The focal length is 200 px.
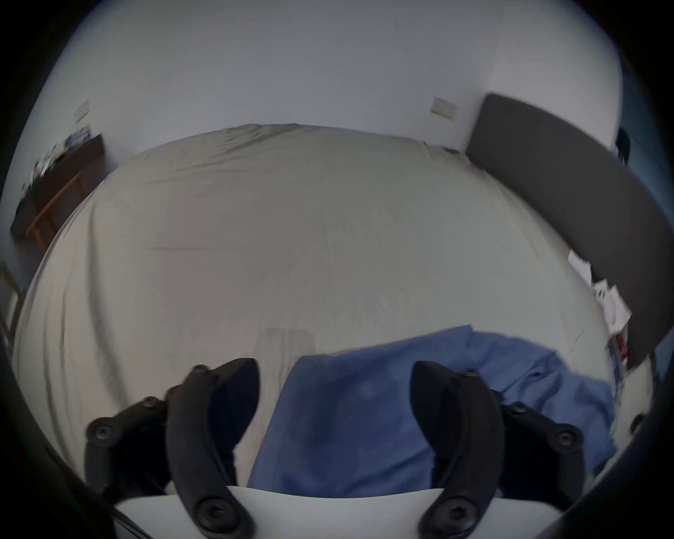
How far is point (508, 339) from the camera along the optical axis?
0.168 metres

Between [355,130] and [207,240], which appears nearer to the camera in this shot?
[207,240]

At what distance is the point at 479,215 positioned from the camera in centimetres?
36.5

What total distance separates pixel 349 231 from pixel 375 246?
0.040 meters

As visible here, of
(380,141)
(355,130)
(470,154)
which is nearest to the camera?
(380,141)

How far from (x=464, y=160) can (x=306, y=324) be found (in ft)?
3.765

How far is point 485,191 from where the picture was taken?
0.520 m

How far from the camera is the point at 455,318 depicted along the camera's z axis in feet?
0.594

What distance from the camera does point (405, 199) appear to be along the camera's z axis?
0.343 meters

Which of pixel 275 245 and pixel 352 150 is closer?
pixel 275 245

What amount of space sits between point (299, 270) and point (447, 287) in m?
0.166

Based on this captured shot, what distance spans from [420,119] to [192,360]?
1281 millimetres

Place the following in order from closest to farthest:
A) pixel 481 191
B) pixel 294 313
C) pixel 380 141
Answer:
pixel 294 313 → pixel 481 191 → pixel 380 141

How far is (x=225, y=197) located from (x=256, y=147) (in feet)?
0.982

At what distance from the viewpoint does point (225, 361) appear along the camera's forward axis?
0.129m

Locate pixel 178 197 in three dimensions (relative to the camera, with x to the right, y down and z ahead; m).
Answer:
(-0.285, -0.132, 0.269)

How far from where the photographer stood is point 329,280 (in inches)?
7.68

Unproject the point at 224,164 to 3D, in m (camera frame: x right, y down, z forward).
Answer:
(-0.257, -0.242, 0.368)

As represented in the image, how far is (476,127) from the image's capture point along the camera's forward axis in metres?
0.812

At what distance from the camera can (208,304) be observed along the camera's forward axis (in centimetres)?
15.8

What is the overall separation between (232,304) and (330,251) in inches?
4.63

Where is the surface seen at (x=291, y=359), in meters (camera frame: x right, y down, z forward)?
(-0.035, 0.067, 0.140)

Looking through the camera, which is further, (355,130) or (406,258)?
(355,130)
